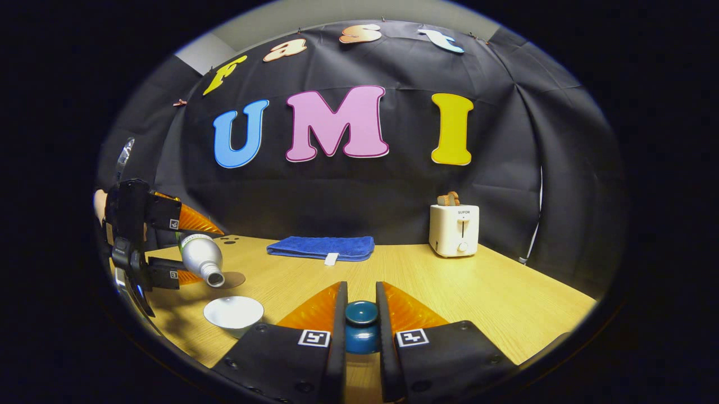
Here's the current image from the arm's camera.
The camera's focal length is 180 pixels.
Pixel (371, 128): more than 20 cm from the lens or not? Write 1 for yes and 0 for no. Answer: 1
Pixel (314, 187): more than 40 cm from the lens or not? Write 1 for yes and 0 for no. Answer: 1
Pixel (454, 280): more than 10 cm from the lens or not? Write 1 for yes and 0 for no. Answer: 1
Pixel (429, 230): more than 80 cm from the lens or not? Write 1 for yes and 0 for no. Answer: 0
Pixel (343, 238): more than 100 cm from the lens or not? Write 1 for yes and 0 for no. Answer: 0
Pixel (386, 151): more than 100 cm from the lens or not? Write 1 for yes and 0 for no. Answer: 0
